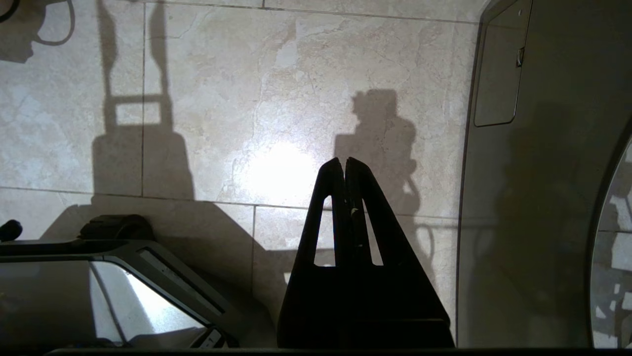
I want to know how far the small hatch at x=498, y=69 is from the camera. 17.4 inches
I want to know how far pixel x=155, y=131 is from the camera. 21.3 inches
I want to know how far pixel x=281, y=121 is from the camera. 21.1 inches
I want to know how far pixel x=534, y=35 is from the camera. 14.6 inches
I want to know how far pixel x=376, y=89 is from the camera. 20.8 inches
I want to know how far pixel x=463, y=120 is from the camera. 21.0 inches
